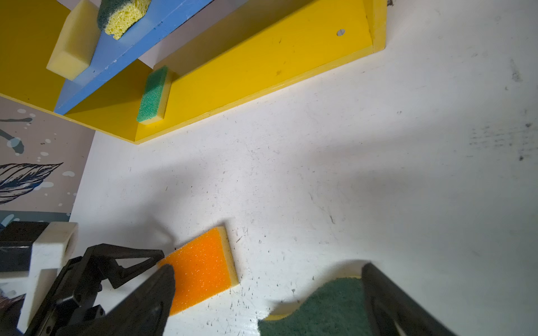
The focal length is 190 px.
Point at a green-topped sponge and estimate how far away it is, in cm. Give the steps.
Position in the image: (159, 78)
Opposite edges: (148, 124), (163, 66)
Apparent size = √((163 - 148)² + (124 - 66)²) = 60 px
True size ≈ 12.3 cm
Distance = focal length · true size / apparent size = 190 · 12.3 / 60 = 39.0 cm
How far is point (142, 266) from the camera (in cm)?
27.2
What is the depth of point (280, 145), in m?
0.252
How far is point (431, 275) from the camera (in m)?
0.151
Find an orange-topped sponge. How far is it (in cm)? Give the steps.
Position in the image: (202, 261)
Opposite edges: (184, 245), (209, 297)
Apparent size = √((209 - 184)² + (297 - 245)²) = 58 px
True size ≈ 7.3 cm
Distance = focal length · true size / apparent size = 190 · 7.3 / 58 = 23.9 cm
